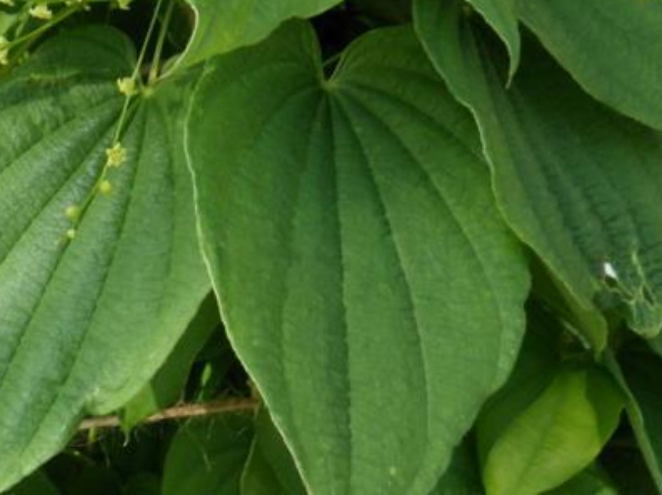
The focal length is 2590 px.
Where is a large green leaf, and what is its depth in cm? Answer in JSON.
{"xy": [356, 252], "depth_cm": 75.3}
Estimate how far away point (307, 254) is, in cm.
74.7
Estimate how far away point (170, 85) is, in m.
0.790
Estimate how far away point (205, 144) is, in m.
0.738
